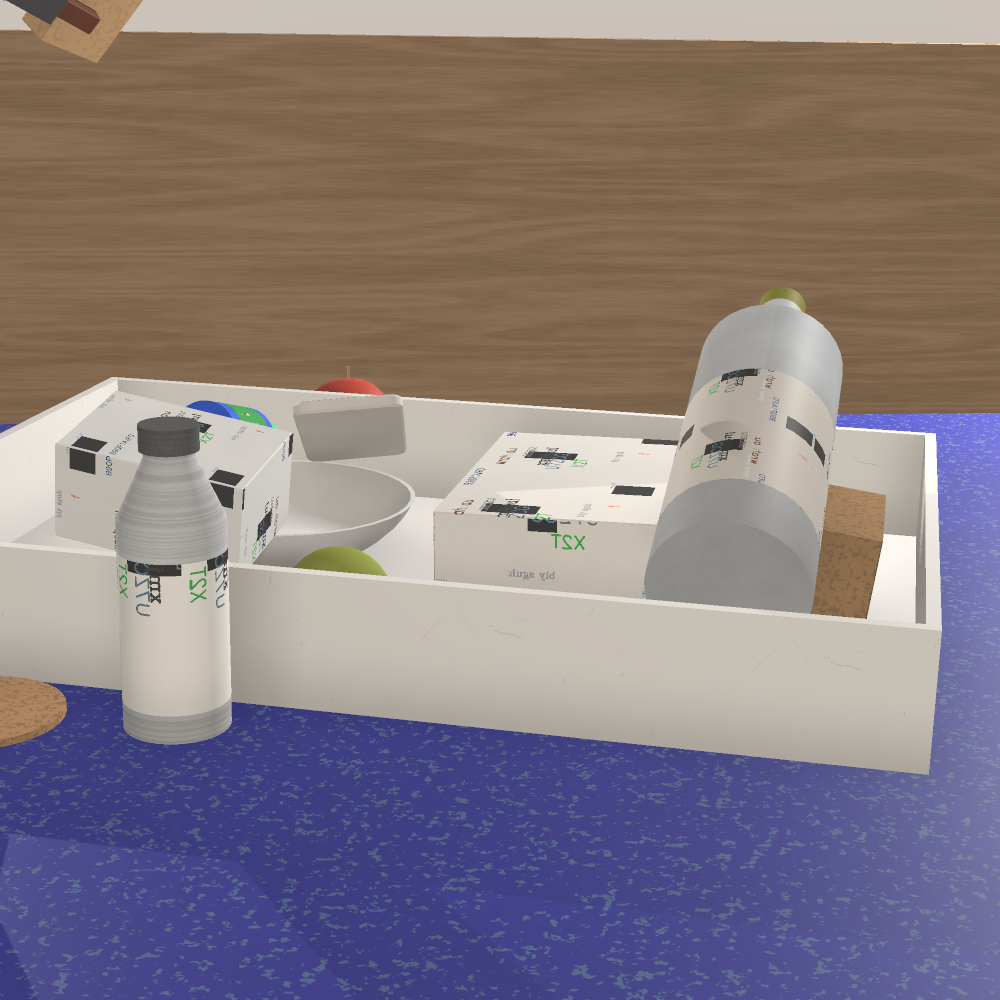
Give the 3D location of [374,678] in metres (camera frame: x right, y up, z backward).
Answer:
(-0.065, -0.092, -0.956)

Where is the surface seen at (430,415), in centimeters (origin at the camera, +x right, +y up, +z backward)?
(-5.0, 6.1, -132.7)

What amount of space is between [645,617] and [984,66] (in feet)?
3.256

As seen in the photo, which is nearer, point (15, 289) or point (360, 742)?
point (360, 742)

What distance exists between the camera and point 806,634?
0.900m

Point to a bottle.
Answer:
(173, 592)

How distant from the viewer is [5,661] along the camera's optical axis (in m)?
1.001

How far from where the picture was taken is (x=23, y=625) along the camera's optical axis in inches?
39.07

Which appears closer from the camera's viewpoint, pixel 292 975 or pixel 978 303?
pixel 292 975

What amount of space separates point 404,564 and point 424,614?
0.256 m

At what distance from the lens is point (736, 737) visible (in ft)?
3.024

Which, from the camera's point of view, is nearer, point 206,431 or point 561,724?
point 561,724

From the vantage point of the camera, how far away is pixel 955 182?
1.738m

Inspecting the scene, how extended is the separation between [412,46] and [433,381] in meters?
0.305

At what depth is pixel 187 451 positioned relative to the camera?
2.948 ft

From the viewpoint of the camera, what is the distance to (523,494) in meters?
1.142

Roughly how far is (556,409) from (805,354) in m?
0.263

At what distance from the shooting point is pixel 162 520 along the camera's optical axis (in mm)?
893
